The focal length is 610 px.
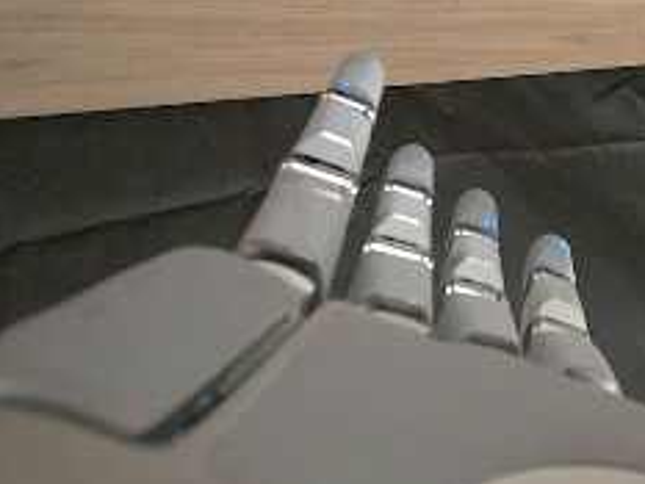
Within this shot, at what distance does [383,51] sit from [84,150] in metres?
0.243

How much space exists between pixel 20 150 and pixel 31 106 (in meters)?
0.036

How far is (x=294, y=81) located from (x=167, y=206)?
0.460ft

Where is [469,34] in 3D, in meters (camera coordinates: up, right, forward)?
(0.172, 0.128, 0.535)

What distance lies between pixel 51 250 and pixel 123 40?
0.172 metres

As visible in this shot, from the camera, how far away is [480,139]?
636 millimetres

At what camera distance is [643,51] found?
2.095 feet

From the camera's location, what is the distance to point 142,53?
49.4 cm

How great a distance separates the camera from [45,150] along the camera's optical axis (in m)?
0.568

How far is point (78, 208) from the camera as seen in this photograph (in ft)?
1.861

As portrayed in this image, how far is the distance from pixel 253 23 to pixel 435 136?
8.94 inches

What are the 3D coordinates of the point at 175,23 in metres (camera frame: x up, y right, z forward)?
(0.136, -0.089, 0.459)

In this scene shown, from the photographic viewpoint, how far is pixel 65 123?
57.1 cm

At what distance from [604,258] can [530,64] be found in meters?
0.218

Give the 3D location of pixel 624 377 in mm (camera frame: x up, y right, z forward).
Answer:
(-141, 321, 615)

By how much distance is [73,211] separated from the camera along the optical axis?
56.7 cm

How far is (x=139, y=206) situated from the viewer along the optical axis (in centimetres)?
57.4

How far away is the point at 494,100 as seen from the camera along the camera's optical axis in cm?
64.8
